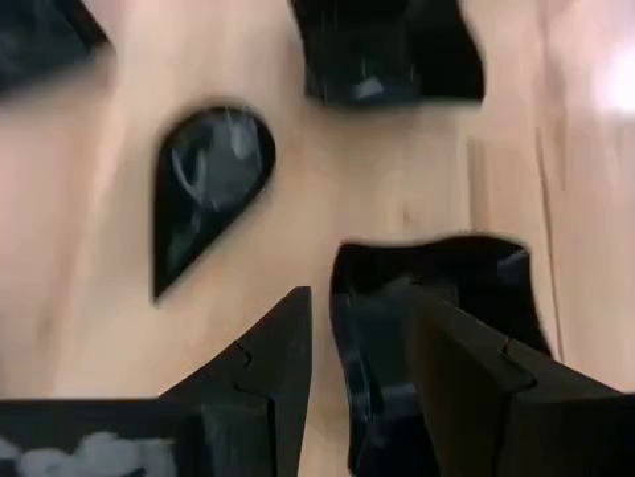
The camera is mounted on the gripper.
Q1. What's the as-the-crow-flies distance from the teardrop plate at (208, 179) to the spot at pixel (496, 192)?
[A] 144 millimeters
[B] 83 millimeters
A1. [A] 144 millimeters

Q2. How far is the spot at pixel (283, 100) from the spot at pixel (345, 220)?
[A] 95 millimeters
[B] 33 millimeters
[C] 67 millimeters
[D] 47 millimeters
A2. [C] 67 millimeters

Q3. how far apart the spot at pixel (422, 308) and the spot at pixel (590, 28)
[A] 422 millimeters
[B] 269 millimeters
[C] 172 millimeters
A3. [B] 269 millimeters

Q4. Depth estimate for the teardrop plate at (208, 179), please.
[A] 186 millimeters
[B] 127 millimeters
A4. [A] 186 millimeters

